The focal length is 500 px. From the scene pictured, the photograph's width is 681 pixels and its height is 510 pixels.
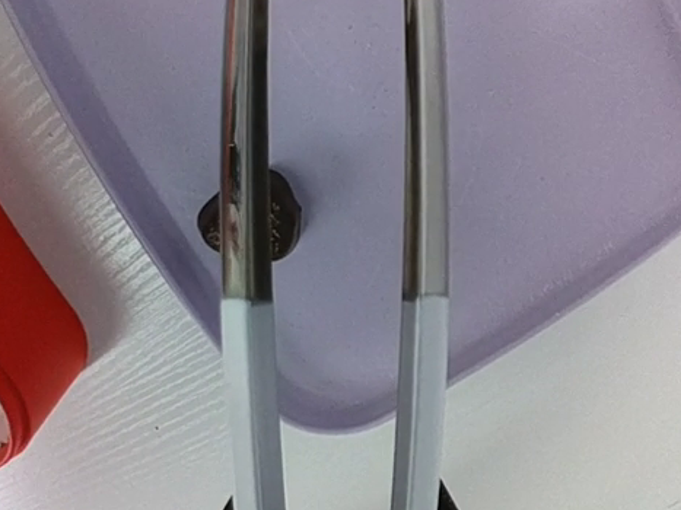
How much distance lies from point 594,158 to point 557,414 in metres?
0.113

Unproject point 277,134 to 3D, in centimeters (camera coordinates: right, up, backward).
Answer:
(-2.0, 3.9, -15.9)

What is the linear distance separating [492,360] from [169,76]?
0.501 feet

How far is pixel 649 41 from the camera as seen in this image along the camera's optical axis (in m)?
0.157

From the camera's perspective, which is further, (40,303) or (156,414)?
(156,414)

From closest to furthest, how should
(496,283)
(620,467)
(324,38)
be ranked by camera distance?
(324,38) < (496,283) < (620,467)

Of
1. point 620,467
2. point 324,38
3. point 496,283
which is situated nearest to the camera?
point 324,38

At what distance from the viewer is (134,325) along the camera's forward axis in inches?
6.91

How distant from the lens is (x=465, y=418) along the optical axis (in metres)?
0.198

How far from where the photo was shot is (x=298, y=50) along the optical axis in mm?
151

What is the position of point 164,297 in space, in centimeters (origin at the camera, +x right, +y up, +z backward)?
(-6.4, -1.6, -17.4)

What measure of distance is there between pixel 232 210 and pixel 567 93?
0.486ft

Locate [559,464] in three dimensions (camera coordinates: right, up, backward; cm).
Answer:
(10.5, -10.1, -21.2)

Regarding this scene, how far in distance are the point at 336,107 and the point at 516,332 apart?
4.16 inches

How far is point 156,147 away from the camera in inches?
6.17

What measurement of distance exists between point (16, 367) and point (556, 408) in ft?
0.689

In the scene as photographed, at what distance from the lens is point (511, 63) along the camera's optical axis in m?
0.157

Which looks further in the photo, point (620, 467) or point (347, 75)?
point (620, 467)

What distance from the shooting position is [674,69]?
0.160 metres

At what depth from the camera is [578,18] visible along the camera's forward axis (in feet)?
0.503

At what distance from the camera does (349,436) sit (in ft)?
0.643

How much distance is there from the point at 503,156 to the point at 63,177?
15.6 centimetres
